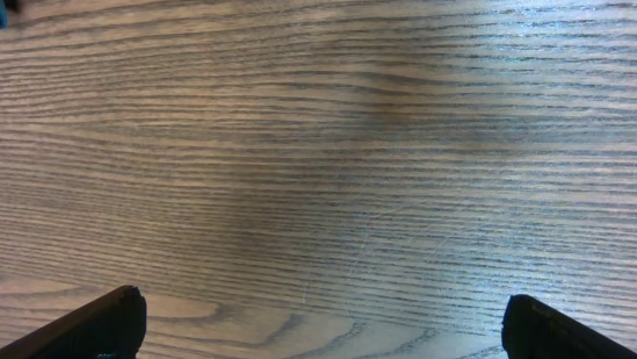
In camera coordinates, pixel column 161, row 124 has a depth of 17.1 centimetres.
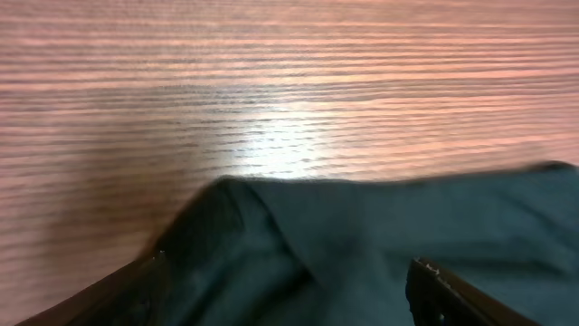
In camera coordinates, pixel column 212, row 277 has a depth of 12.6 centimetres.
